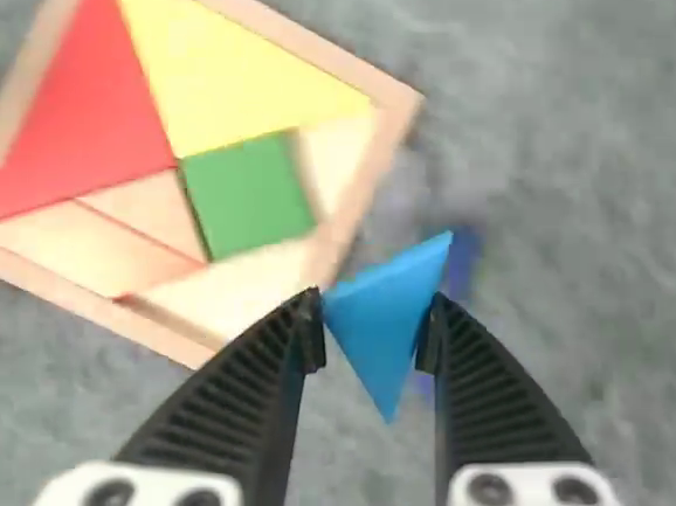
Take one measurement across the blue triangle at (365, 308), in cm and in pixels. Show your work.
True size ~ 2.4 cm
Opposite edges: (323, 294), (419, 326)
Size in pixels = sqrt((419 - 323)**2 + (326 - 294)**2) = 101 px
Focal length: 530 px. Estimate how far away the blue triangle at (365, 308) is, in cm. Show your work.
Depth = focal length * true size / size in pixels = 530 * 2.4 / 101 = 12.6 cm
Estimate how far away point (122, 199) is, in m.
0.17
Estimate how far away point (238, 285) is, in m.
0.19
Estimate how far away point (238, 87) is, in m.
0.17
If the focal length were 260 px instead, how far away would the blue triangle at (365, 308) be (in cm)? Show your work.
Depth = focal length * true size / size in pixels = 260 * 2.4 / 101 = 6.2 cm
